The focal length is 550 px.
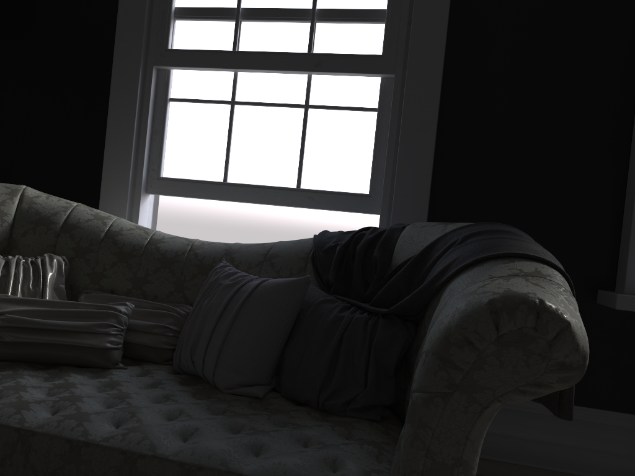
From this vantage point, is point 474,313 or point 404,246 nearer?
point 474,313

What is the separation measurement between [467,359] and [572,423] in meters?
1.86

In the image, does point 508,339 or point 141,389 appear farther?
point 141,389

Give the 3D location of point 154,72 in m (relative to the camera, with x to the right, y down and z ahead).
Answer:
(-0.93, -1.00, 3.12)

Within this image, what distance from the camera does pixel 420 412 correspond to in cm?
127

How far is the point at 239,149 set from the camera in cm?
308

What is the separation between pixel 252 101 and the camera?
3064mm

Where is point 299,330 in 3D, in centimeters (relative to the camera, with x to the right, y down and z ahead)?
(-6, 29, 197)

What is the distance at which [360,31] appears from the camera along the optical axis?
2887 millimetres

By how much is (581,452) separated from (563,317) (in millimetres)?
1911

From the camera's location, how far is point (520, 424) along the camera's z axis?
2765 millimetres

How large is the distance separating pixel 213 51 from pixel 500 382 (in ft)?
8.19

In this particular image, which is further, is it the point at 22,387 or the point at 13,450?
the point at 22,387

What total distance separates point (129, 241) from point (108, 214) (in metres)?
0.28

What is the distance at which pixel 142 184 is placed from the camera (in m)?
3.12

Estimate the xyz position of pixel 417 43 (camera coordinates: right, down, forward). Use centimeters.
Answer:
(50, -104, 277)

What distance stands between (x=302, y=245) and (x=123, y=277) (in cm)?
82

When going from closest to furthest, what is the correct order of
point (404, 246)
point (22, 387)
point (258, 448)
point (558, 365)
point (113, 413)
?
1. point (558, 365)
2. point (258, 448)
3. point (113, 413)
4. point (22, 387)
5. point (404, 246)

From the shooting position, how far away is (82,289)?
8.14ft

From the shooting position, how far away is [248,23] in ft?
9.91

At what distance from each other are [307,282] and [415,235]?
45cm

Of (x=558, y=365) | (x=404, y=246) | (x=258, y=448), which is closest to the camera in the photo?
(x=558, y=365)

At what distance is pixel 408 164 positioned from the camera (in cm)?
277
